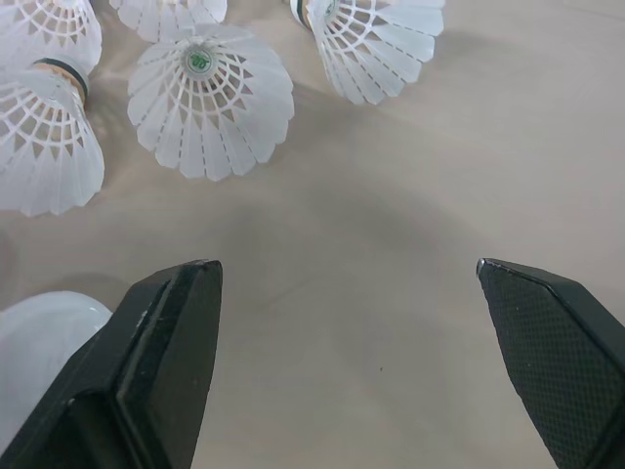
Given the point at <167, 31> and the point at <445, 200>, return the one farther from the camera.
[A] the point at <445, 200> [B] the point at <167, 31>
B

Find the real distance, not the image one, between the point at <167, 31> and the point at <397, 149>.
[A] 0.437 m [B] 0.214 m [C] 0.150 m [D] 0.306 m
C

Estimate depth: the point at <397, 149>.
[A] 0.176 m [B] 0.083 m [C] 0.257 m [D] 0.121 m
A

is the point at <278, 299> closer than 0.3 m to the camera
[A] No [B] Yes
B

Does the point at <229, 58> or the point at <591, 345> sit farther from the camera?
[A] the point at <591, 345> [B] the point at <229, 58>
B

Depth reading at the point at <541, 367>?
[A] 0.075 m [B] 0.046 m
A

In the actual world, the point at <229, 58> is how far from the point at <445, 200>?
[A] 0.083 m [B] 0.136 m [C] 0.051 m
B

